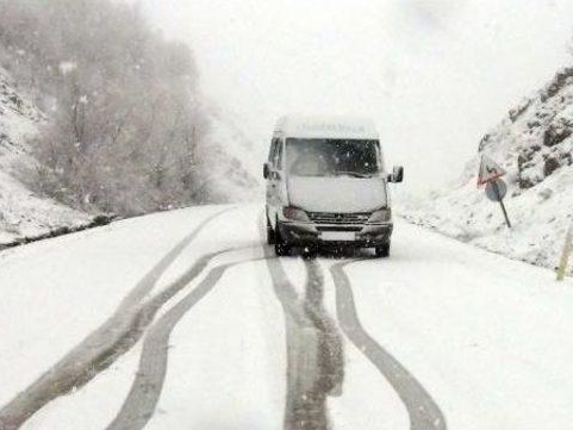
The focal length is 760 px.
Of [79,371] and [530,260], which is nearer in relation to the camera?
[79,371]

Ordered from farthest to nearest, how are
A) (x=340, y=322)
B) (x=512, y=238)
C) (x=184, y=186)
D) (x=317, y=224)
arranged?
1. (x=184, y=186)
2. (x=512, y=238)
3. (x=317, y=224)
4. (x=340, y=322)

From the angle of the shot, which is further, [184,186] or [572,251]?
[184,186]

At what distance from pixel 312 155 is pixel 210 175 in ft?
106

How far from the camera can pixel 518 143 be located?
23.2 meters

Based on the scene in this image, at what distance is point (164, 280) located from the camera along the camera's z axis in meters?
10.1

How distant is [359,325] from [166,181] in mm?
30274

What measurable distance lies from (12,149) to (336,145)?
18.1 meters

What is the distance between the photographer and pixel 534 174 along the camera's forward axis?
66.0ft

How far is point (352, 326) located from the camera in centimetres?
770

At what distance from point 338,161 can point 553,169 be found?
8579 mm

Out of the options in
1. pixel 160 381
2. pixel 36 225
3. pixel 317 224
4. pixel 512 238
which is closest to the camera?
pixel 160 381

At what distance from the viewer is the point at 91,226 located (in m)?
21.3

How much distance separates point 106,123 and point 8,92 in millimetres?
4708

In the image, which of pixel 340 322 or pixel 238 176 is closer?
pixel 340 322

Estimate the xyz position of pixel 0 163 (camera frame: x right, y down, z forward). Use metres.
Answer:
(-9.68, -1.74, 25.93)

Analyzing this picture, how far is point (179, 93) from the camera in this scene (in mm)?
47879

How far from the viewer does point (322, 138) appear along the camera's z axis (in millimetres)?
13597

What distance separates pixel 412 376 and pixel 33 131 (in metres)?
27.4

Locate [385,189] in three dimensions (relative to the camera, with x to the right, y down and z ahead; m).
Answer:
(1.72, -0.43, 13.13)

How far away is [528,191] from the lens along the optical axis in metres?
19.5

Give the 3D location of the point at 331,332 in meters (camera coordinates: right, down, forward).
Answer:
(0.45, 1.16, 7.44)

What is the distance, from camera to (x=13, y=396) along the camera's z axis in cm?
531
